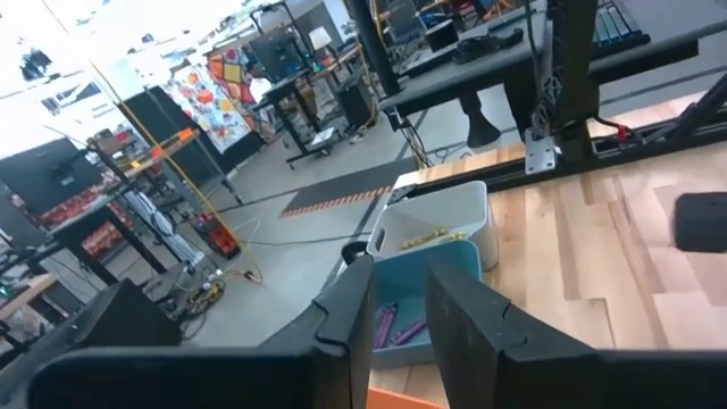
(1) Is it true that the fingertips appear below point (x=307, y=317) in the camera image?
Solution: no
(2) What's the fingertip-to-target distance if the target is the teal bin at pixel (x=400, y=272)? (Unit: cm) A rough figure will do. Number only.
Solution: 45
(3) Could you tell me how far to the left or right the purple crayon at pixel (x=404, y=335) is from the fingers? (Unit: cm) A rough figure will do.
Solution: right: 4
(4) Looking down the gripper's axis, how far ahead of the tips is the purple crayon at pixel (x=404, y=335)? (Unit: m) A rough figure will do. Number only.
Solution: 0.32
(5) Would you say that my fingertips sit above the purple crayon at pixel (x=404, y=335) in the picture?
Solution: yes
